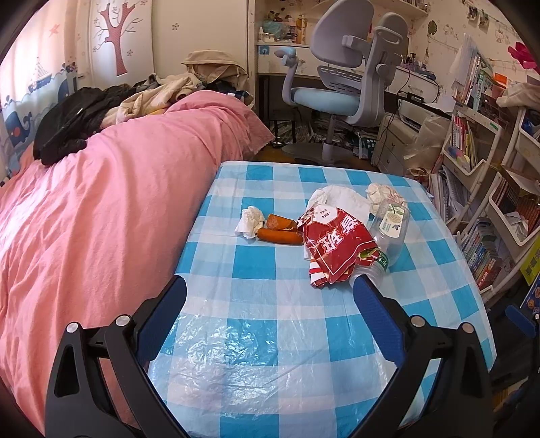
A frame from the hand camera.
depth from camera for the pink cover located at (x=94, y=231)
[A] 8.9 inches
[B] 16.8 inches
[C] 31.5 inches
A
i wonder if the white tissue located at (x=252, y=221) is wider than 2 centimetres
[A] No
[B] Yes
B
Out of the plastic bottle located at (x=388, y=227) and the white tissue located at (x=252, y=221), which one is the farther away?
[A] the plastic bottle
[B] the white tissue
B
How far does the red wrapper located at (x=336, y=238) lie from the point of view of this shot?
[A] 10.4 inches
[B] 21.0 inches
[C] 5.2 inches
A
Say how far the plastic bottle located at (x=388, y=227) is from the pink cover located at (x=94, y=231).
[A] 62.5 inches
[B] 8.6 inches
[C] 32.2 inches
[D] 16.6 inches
D
